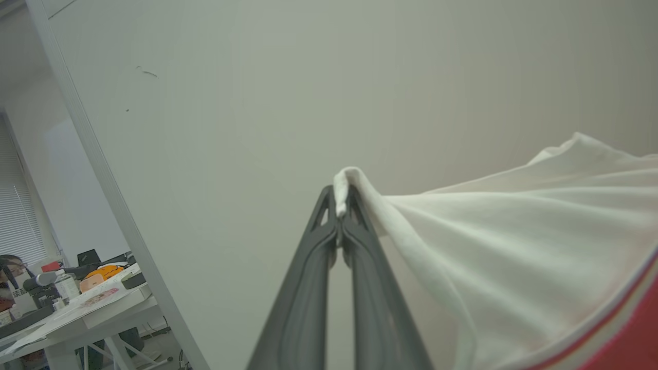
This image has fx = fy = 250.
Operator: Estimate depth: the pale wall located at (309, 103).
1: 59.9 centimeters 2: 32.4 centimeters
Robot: 2
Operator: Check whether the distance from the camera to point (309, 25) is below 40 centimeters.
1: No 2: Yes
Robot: 2
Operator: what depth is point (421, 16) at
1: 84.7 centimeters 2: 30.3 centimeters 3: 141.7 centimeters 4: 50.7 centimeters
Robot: 2
